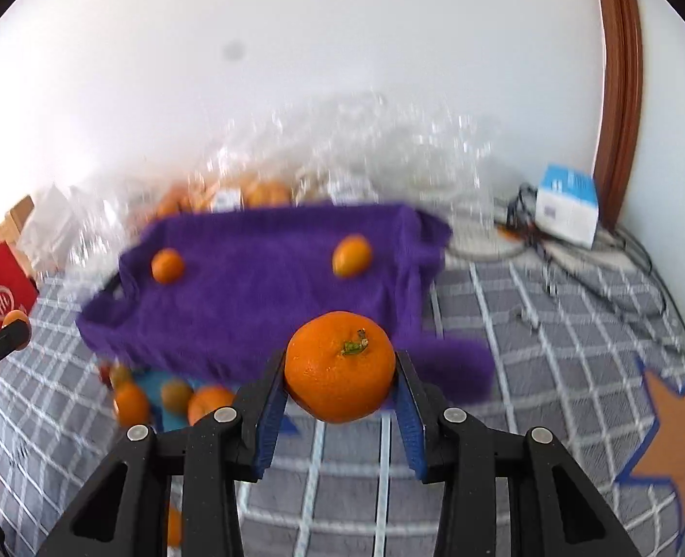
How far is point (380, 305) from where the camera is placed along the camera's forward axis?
24.3 centimetres

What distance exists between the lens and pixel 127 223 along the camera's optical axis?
360mm

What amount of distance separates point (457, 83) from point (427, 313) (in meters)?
0.352

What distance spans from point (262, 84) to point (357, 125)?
0.171 metres

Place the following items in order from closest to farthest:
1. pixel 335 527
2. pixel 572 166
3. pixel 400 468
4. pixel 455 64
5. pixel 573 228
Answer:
pixel 335 527 < pixel 400 468 < pixel 573 228 < pixel 455 64 < pixel 572 166

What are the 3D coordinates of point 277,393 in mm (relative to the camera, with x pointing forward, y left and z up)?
(88, 21, -36)

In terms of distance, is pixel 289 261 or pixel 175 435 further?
pixel 289 261

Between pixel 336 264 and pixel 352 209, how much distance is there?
0.084m

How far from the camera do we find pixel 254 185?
15.72 inches

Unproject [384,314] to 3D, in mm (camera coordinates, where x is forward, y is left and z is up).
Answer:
(234, -33, -28)

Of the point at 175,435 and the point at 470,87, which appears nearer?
the point at 175,435

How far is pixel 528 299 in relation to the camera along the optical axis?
0.230 m

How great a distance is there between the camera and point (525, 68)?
0.309 metres

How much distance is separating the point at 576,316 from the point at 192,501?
0.996ft

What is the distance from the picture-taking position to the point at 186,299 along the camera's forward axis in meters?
0.276

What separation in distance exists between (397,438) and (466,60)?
473 mm

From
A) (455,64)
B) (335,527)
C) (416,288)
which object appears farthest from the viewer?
(455,64)

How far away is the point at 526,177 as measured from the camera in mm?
420

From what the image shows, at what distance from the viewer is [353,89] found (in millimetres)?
380

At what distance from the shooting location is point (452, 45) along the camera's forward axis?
1.033 ft

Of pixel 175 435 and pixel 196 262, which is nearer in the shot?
pixel 175 435

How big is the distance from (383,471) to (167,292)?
0.273m

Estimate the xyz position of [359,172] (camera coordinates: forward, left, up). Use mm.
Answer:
(364, -22, 135)
